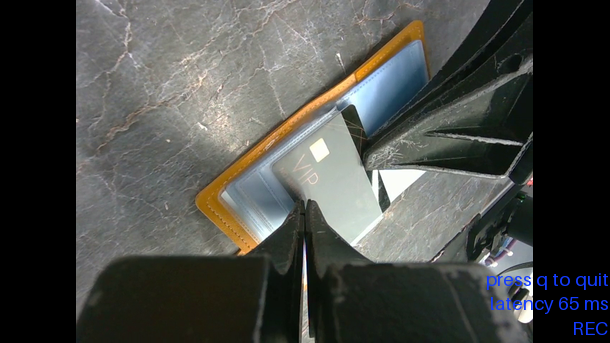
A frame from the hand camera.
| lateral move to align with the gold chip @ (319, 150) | Right: 8 millimeters |
